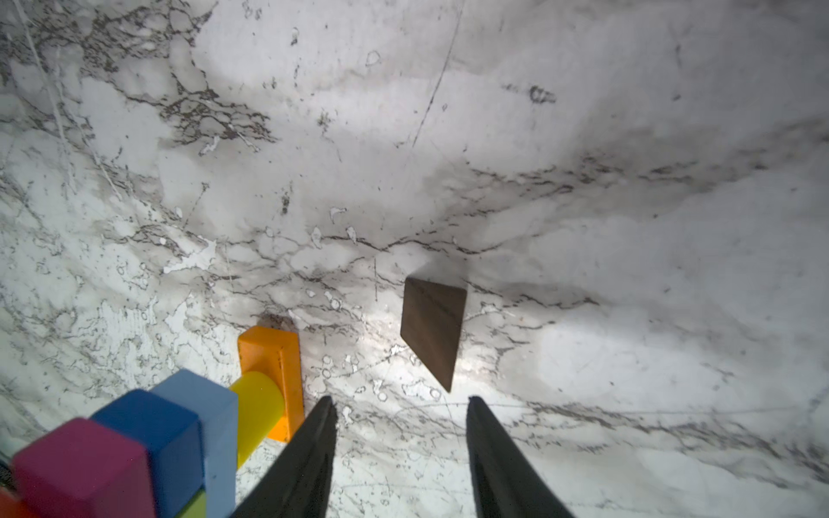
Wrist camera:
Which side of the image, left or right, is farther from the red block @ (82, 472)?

Right

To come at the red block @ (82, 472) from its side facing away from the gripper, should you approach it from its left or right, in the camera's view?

Left

